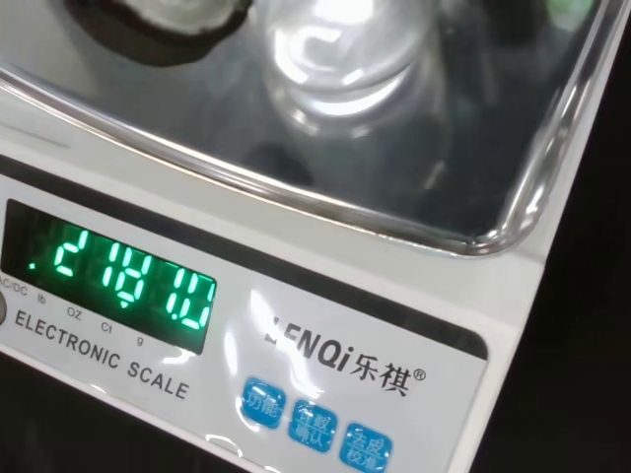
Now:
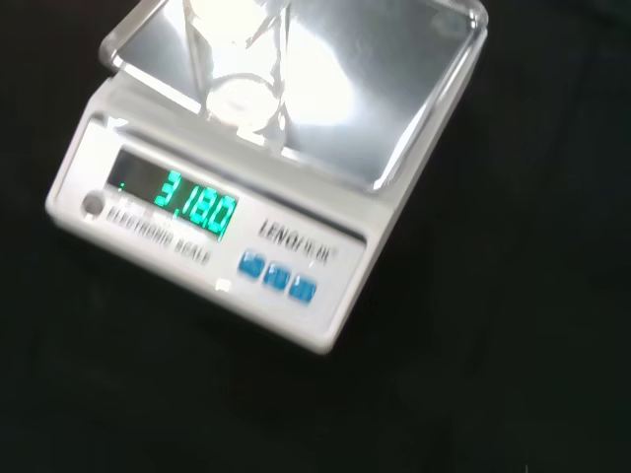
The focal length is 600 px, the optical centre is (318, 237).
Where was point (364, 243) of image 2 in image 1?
[483, 353]
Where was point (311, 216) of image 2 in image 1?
[359, 301]
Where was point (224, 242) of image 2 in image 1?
[207, 360]
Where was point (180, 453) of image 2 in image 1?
out of view
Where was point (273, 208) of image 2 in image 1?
[284, 290]
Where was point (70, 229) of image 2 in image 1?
out of view
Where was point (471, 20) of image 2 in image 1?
out of view
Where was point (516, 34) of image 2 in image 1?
out of view
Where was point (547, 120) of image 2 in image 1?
out of view
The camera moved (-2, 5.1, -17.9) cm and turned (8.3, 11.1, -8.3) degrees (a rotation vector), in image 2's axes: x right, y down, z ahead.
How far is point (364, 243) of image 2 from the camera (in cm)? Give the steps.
In image 1: (483, 353)
Lens distortion: small
Corrected for the turn = (483, 353) rotated by (-8.3, -11.1, 8.3) degrees = (343, 456)
Parallax in y = 456 − 243 = 213 px
Pixels from centre = 456 − 237 = 219 px
Depth = (focal length × move down − pixels from centre × move ahead) ÷ parallax = (600 × 5.1 − 219 × (-17.9)) ÷ 213 = (3060 − (-3920.1)) ÷ 213 = 6980.1 ÷ 213 = 32.8 cm
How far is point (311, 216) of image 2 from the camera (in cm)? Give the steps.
In image 1: (359, 301)
Lens distortion: small
Corrected for the turn = (359, 301) rotated by (-8.3, -11.1, 8.3) degrees = (225, 389)
Parallax in y = 389 − 216 = 173 px
Pixels from centre = 389 − 237 = 152 px
Depth = (focal length × move down − pixels from centre × move ahead) ÷ parallax = (600 × 5.1 − 152 × (-17.9)) ÷ 173 = (3060 − (-2720.8)) ÷ 173 = 5780.8 ÷ 173 = 33.4 cm
